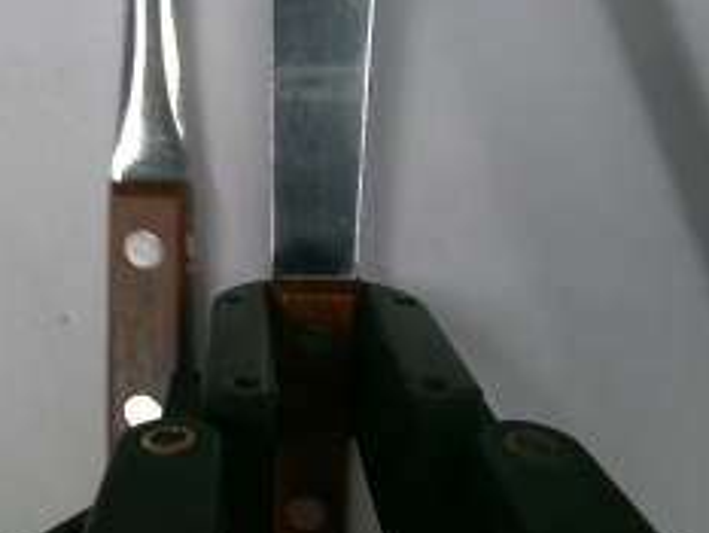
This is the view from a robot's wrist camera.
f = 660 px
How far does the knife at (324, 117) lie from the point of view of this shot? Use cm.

About 8.8 centimeters from the camera.

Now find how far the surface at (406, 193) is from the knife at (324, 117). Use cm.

Straight line: 2.7 centimeters.

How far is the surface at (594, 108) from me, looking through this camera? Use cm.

Looks like 11.2 centimeters.

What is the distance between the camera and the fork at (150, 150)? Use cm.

Around 10.6 centimeters.

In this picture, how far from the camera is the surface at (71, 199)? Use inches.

4.2 inches from the camera.

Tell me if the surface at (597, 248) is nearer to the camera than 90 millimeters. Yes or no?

no

